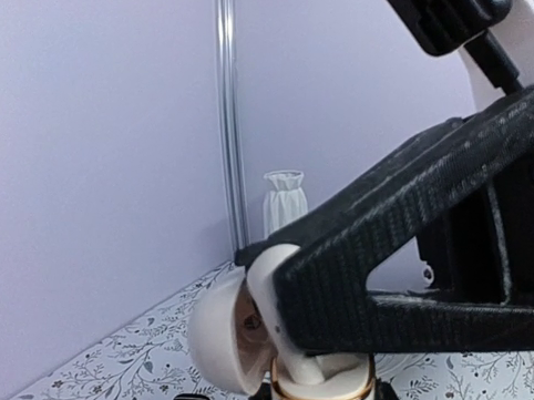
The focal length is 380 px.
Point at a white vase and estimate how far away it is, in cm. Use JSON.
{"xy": [285, 201], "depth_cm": 62.3}
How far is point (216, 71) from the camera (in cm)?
77.4
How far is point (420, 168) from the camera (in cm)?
6.9
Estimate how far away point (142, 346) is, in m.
0.549
